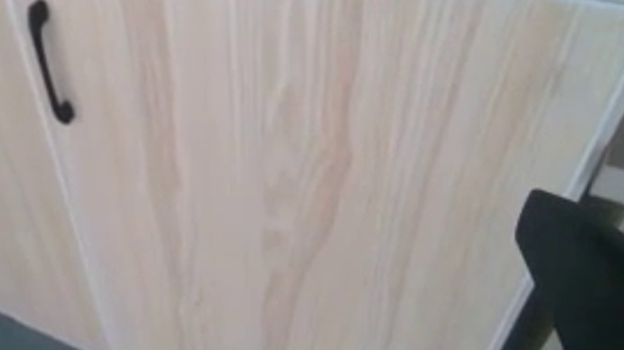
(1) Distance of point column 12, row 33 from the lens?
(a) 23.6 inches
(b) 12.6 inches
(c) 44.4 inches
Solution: (a)
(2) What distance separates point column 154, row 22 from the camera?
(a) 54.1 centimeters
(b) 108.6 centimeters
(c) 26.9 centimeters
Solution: (a)
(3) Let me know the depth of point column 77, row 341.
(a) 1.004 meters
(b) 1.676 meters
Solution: (a)
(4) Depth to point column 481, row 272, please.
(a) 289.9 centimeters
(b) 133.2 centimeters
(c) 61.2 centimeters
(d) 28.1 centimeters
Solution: (c)
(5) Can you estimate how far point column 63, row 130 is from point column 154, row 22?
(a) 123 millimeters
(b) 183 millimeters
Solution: (b)
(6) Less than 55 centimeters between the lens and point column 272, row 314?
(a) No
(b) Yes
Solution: (a)
